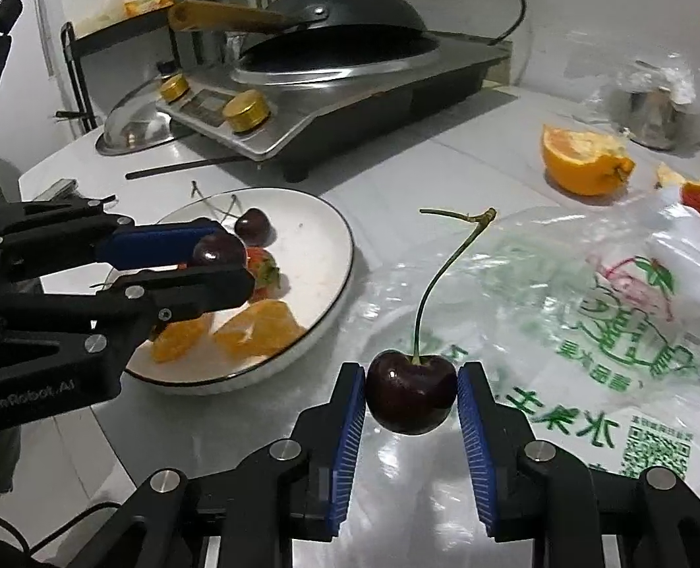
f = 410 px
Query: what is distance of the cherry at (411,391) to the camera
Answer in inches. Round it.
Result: Looks like 5 in.
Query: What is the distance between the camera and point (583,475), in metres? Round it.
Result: 0.06 m from the camera.
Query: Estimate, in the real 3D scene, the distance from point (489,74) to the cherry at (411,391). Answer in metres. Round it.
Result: I get 0.64 m.
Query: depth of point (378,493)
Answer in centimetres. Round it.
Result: 17 cm, roughly.
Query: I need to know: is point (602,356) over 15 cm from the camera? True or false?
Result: True
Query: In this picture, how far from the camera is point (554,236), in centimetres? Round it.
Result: 20 cm from the camera.
